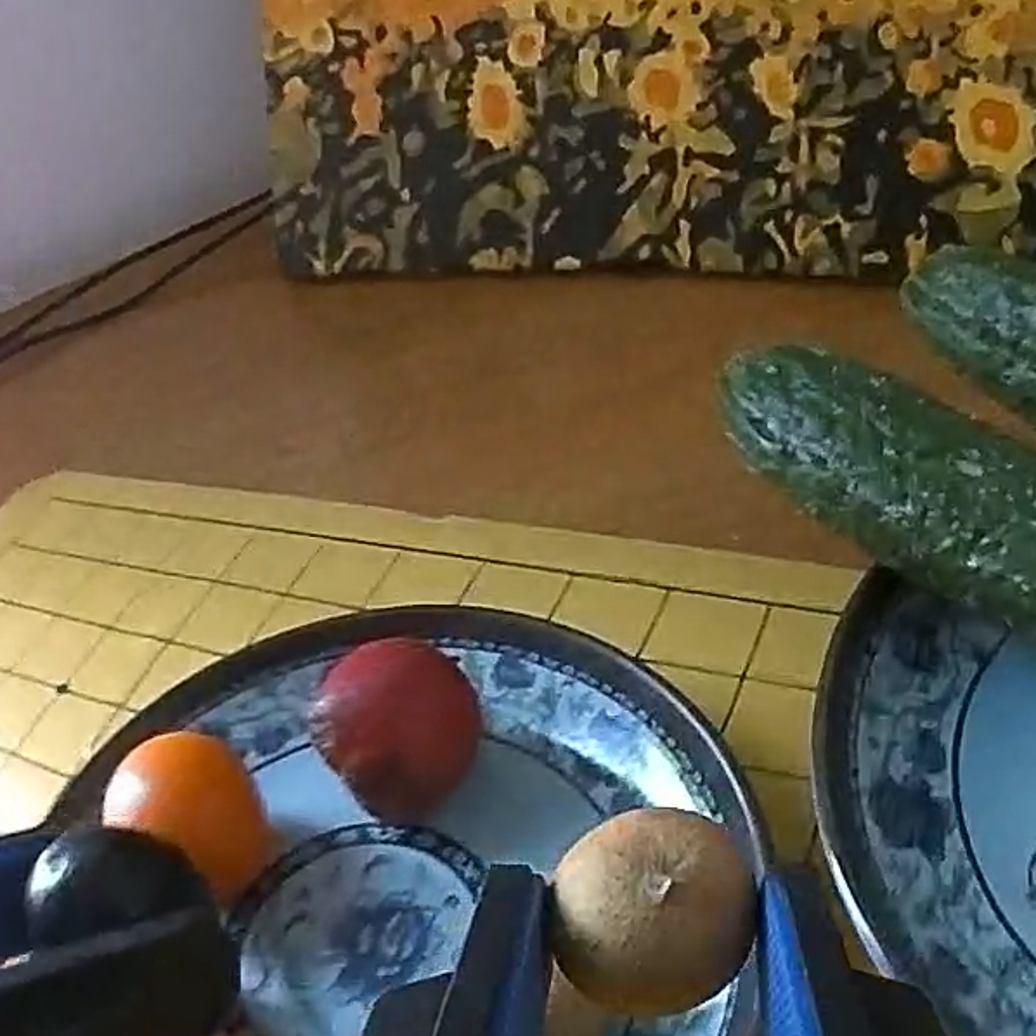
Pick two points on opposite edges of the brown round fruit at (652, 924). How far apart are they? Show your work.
True size ≈ 2.4 cm
Edge pixels: (649, 1018), (656, 807)
Size in the image = √((656 - 649)² + (1018 - 807)²) = 211 px
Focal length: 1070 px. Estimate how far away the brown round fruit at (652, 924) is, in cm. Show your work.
Depth = focal length · true size / size in the image = 1070 · 2.4 / 211 = 12.2 cm
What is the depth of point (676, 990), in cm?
11.2
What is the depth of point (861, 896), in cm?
15.9
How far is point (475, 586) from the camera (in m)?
0.25
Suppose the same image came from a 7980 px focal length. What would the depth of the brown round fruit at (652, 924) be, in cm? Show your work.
Depth = focal length · true size / size in the image = 7980 · 2.4 / 211 = 90.8 cm
